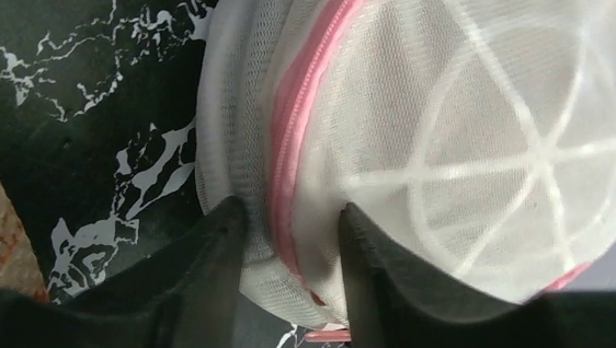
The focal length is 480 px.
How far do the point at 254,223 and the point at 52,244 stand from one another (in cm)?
5.4

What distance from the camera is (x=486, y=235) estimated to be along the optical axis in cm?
15.3

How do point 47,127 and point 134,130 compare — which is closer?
point 47,127

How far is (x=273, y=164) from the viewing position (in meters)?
0.123

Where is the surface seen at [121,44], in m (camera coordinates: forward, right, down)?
(0.129, -0.052, -0.036)

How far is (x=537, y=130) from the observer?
0.147 meters

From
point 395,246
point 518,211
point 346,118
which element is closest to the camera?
point 395,246

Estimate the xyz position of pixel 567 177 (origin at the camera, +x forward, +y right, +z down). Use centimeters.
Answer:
(15.7, 8.5, 0.1)

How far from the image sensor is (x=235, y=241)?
0.119 metres

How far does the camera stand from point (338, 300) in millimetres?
141

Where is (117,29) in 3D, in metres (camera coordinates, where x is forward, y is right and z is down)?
(0.128, -0.053, -0.040)

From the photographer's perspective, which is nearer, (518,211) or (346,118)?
(346,118)

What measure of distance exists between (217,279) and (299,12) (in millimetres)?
72

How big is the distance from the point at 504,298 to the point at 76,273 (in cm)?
13.8

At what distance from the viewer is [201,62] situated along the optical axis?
0.155 metres

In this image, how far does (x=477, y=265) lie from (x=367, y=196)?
50mm

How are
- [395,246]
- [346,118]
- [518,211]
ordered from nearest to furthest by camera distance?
1. [395,246]
2. [346,118]
3. [518,211]

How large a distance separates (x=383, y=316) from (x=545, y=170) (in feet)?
0.345

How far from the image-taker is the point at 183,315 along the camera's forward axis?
0.069 meters

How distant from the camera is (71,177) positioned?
0.410ft

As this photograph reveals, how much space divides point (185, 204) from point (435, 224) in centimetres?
8.2

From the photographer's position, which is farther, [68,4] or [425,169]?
[425,169]

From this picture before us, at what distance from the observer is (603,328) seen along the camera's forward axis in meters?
0.033
